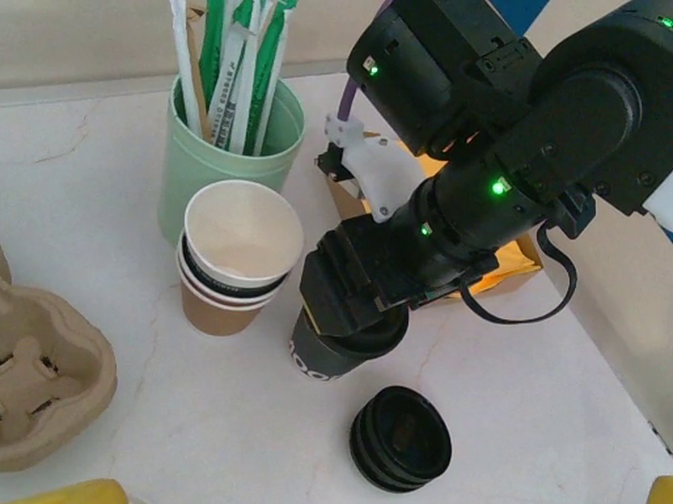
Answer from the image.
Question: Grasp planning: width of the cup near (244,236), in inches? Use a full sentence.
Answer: A gripper closing on the cup near (244,236) needs an opening of about 3.4 inches.

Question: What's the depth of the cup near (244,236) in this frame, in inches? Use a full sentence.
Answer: The depth of the cup near (244,236) is 14.8 inches.

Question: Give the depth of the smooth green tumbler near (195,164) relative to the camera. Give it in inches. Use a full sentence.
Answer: The range from the camera to the smooth green tumbler near (195,164) is 15.3 inches.

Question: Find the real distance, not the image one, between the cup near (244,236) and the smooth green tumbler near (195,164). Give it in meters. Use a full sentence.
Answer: The segment joining the cup near (244,236) and the smooth green tumbler near (195,164) has a length of 0.070 meters.

